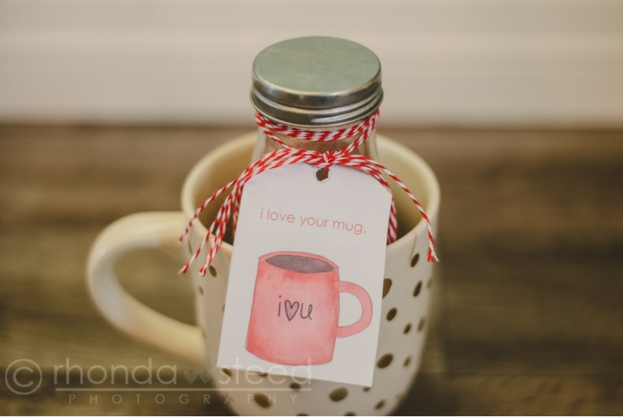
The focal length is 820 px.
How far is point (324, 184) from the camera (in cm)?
27.8
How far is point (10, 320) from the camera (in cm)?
38.1
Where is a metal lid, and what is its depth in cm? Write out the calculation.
Pixel: (316, 82)
Edge pixels: (254, 82), (380, 82)
Apparent size = 380 − 254 = 126 px
Physical size ≈ 4.2 cm
Depth = focal length × physical size / apparent size = 820 × 4.2 / 126 = 27.3 cm
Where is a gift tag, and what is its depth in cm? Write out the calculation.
Pixel: (307, 275)
Edge pixels: (292, 375), (331, 167)
Apparent size = √((331 − 292)² + (375 − 167)²) = 212 px
Physical size ≈ 7.2 cm
Depth = focal length × physical size / apparent size = 820 × 7.2 / 212 = 27.8 cm
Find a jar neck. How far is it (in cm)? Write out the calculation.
Pixel: (317, 146)
Edge pixels: (256, 143), (376, 142)
Apparent size = √((376 − 256)² + (143 − 142)²) = 120 px
Physical size ≈ 4.4 cm
Depth = focal length × physical size / apparent size = 820 × 4.4 / 120 = 30.1 cm
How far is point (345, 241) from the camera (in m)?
0.28
